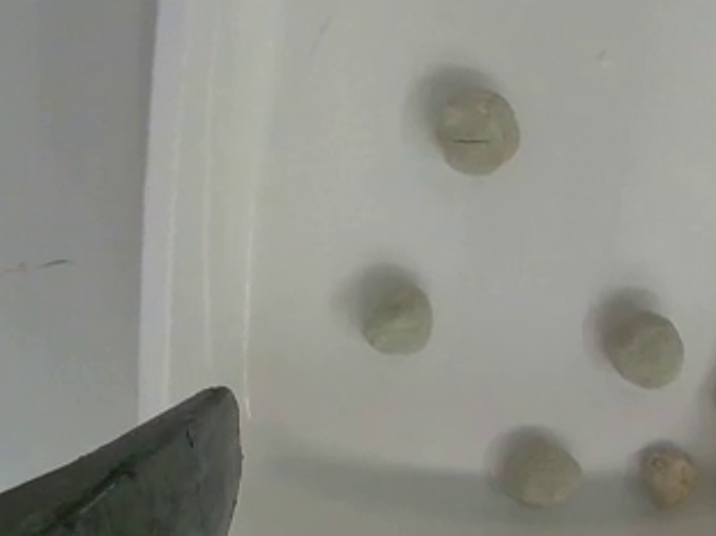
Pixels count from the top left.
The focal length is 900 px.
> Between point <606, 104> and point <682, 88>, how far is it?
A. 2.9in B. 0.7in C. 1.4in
C
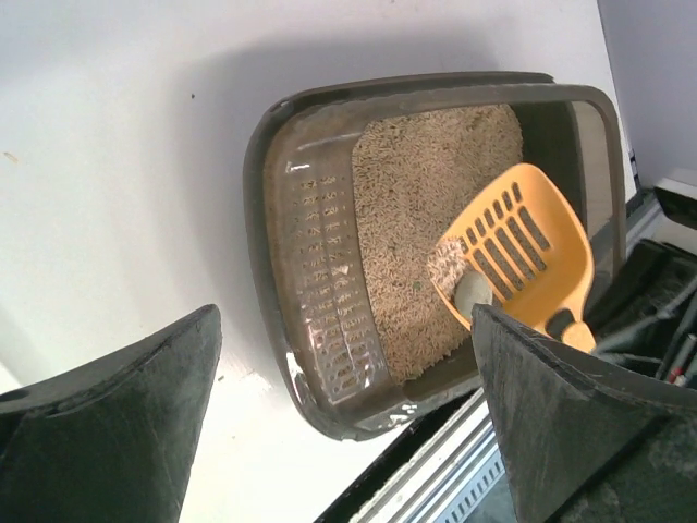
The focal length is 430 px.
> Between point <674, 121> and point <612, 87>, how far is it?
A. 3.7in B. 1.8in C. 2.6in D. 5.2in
D
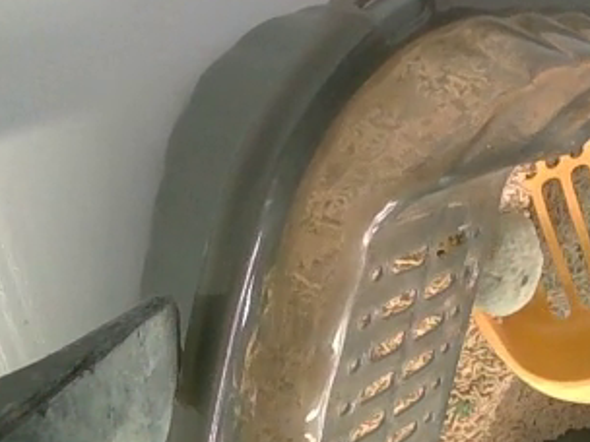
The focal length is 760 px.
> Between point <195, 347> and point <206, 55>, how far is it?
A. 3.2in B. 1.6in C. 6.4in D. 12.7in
A
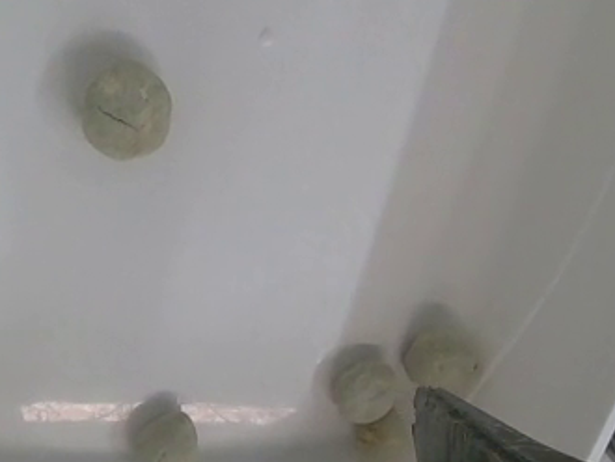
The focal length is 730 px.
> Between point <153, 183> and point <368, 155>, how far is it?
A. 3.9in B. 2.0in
A
